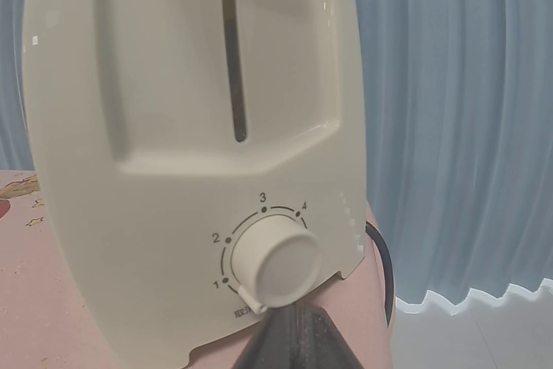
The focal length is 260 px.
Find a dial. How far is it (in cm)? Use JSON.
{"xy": [275, 267], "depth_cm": 7.6}
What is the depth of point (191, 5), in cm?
6.1
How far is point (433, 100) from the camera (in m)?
0.696
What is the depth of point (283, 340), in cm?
6.7
